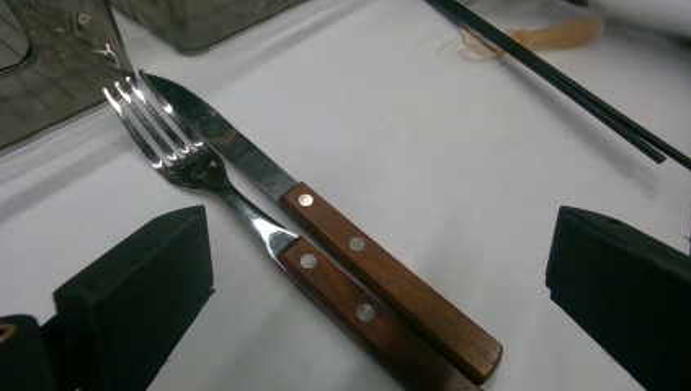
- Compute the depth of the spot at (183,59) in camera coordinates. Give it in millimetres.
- 196 mm.
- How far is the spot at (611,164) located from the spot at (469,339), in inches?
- 5.8 in.
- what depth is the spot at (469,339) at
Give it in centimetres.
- 11.8 cm.
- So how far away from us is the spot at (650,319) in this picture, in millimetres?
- 65 mm.
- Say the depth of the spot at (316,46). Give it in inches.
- 8.7 in.
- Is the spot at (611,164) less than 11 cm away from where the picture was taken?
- No.
